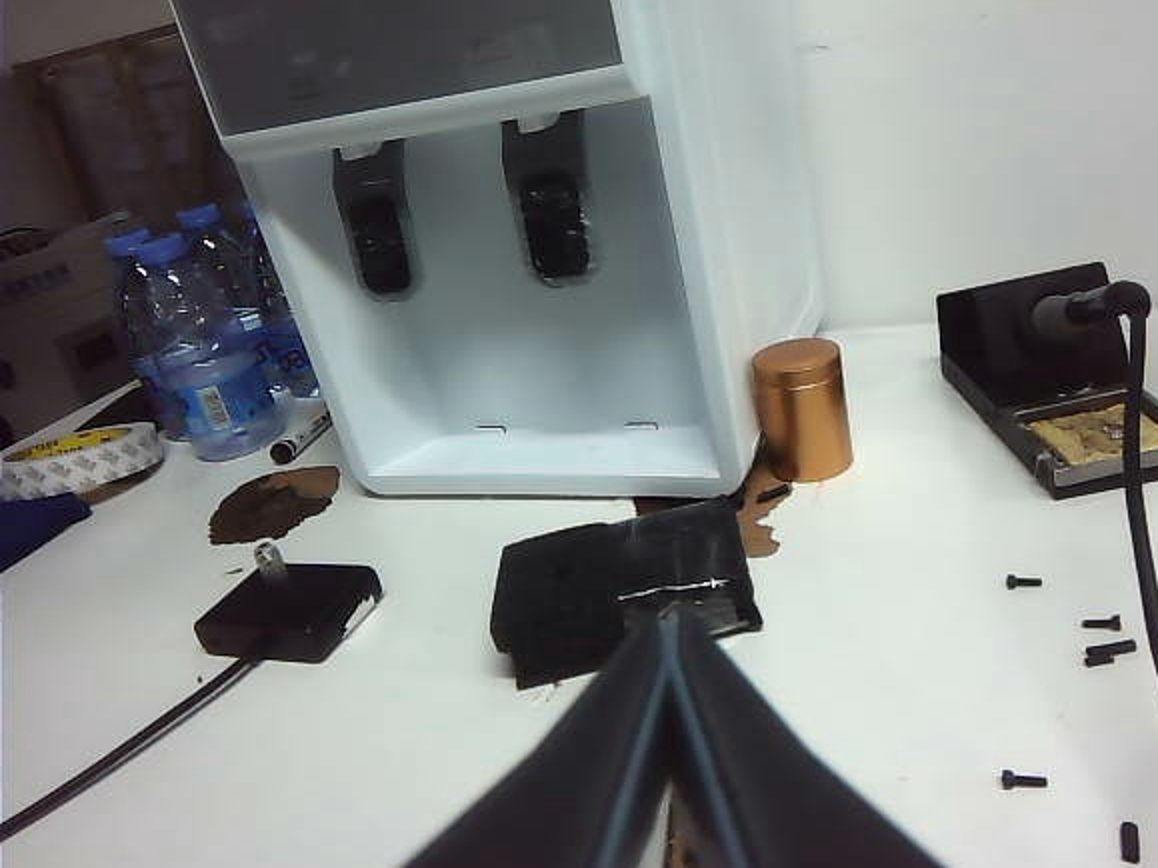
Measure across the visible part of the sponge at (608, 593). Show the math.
Actual size ≈ 10.7 cm
Edge pixels: (490, 623), (744, 560)
Size in pixels = √((744 − 490)² + (623 − 560)²) = 262 px
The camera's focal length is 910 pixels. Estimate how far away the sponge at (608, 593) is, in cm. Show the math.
Distance from the camera = focal length × actual size ÷ size in pixels = 910 × 10.7 ÷ 262 = 37.2 cm
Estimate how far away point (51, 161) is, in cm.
178.5
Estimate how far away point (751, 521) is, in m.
0.441
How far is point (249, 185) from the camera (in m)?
0.475
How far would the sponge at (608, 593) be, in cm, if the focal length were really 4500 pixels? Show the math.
Distance from the camera = focal length × actual size ÷ size in pixels = 4500 × 10.7 ÷ 262 = 183.8 cm
